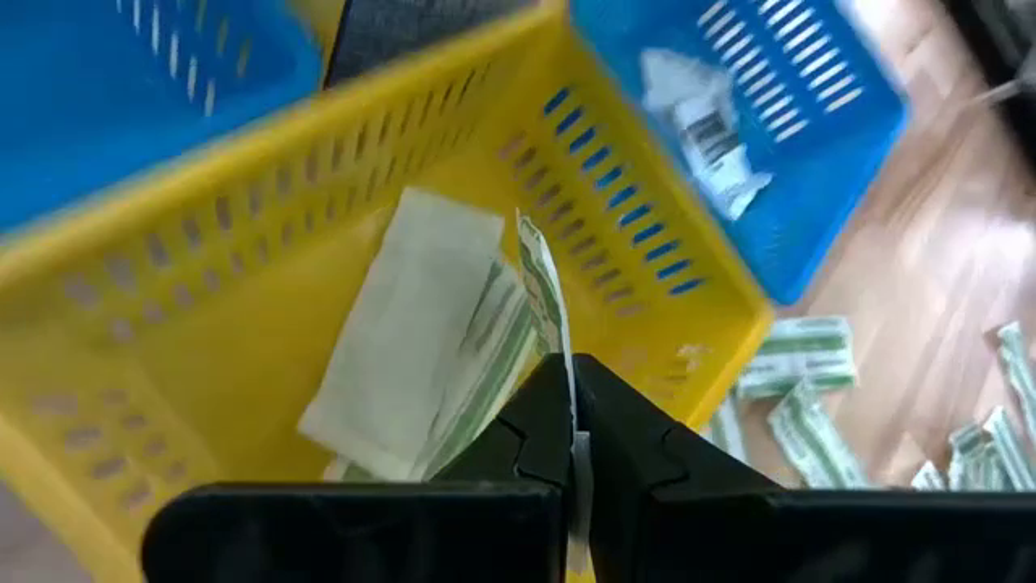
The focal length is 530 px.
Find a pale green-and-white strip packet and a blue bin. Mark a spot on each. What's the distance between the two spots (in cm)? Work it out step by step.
Pale green-and-white strip packet: at (806, 345), depth ~ 24.9 cm
Blue bin: at (818, 102), depth ~ 24.8 cm
Difference in the image plane ~ 11.6 cm
Depth difference = 24.9 - 24.8 = 0.1 cm
Straight-line distance = sqrt(difference in the image plane**2 + depth difference**2) = sqrt(11.6**2 + 0.1**2) = 11.6 cm
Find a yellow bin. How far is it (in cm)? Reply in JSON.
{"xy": [178, 292], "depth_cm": 11.9}
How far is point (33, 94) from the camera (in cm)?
12.8
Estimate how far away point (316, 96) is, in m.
0.107
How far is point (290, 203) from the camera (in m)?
0.124
